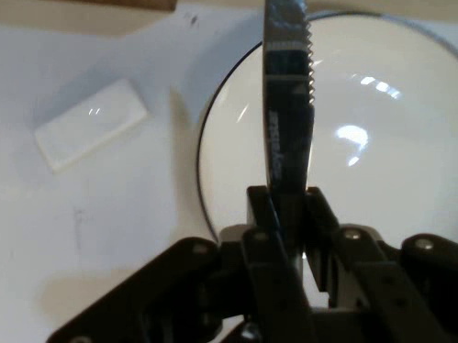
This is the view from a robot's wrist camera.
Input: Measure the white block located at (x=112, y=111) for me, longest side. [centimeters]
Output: 7.5 centimeters
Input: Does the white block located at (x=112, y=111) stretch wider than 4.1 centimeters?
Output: No
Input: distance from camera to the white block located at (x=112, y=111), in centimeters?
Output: 36.8 centimeters
